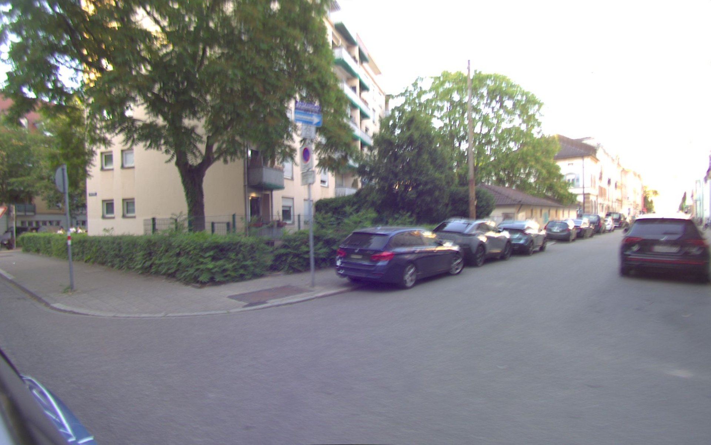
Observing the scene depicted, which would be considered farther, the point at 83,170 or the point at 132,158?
the point at 132,158

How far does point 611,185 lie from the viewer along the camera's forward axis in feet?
226

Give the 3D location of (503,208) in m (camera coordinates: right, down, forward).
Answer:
(11.25, -0.89, 27.17)

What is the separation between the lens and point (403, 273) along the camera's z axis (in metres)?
8.55

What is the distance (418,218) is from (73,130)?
16.5 m

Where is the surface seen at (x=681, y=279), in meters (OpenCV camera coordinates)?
(7.69, 1.31, 8.57)

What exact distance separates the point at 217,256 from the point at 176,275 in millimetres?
1514

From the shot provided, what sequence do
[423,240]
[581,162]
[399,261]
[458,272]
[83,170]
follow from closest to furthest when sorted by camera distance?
[399,261]
[423,240]
[458,272]
[83,170]
[581,162]

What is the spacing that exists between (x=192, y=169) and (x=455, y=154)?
13569 millimetres

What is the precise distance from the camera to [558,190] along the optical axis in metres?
36.1

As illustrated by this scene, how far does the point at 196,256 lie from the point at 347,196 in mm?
16940

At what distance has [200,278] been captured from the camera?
31.5ft

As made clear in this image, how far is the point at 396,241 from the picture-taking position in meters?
8.49

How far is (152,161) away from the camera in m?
20.6

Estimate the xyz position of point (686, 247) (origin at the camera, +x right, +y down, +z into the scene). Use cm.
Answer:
(783, 60, 860)

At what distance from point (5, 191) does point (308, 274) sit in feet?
137

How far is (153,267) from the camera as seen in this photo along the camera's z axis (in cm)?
1091

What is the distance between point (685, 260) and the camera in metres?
8.54

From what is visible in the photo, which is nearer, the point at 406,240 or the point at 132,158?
the point at 406,240

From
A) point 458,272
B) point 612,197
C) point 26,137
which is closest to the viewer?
point 458,272

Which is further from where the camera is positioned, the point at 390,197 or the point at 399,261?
the point at 390,197

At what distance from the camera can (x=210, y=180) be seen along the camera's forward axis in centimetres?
1928

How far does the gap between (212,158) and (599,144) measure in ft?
193
